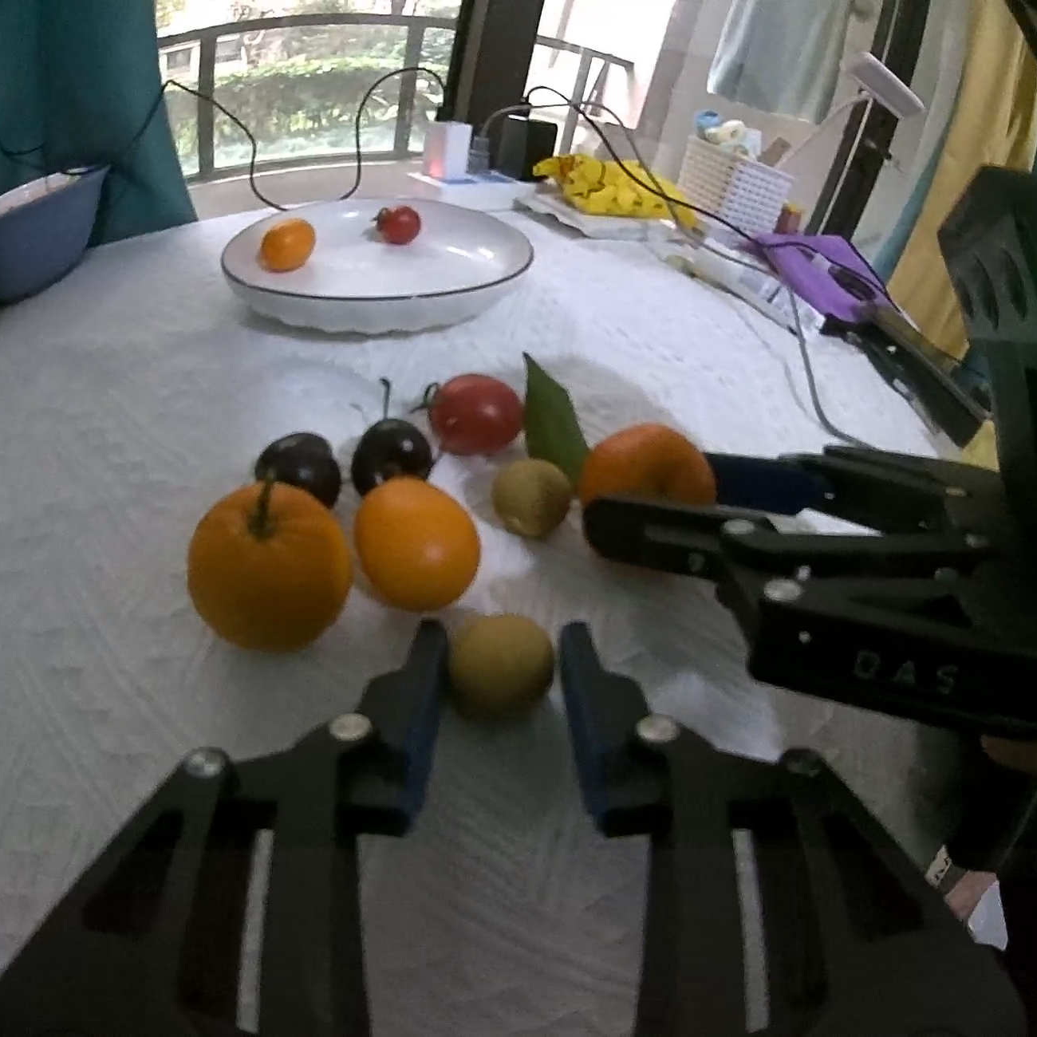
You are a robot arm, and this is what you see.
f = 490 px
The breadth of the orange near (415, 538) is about 3.1 cm.
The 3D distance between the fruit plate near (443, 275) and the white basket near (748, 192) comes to 37.8 cm.
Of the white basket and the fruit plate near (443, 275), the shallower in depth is the fruit plate.
